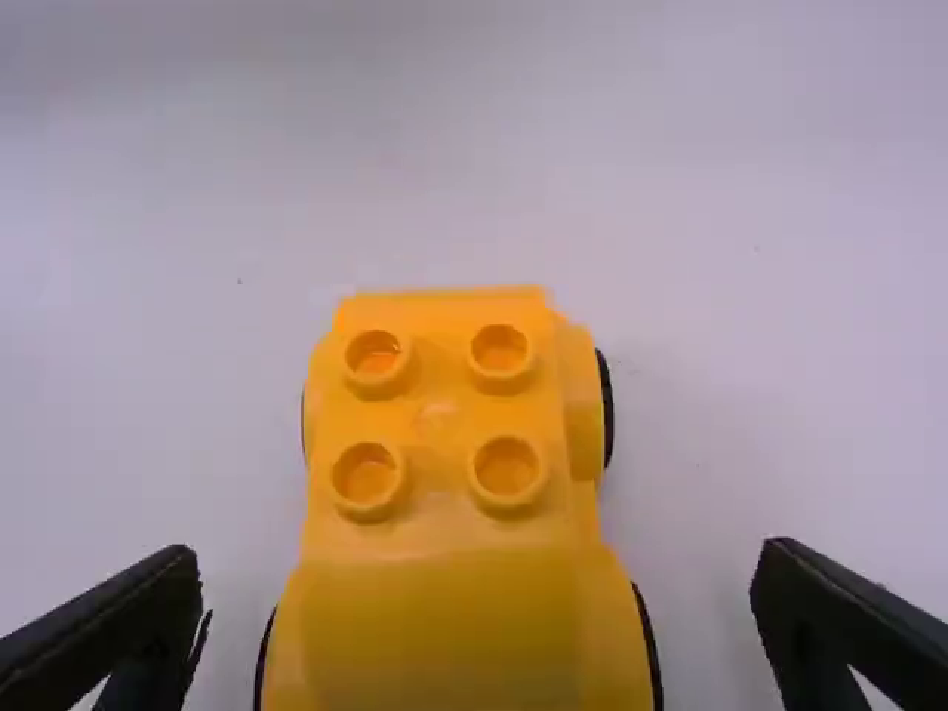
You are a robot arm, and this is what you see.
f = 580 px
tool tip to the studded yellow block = 1 inch.
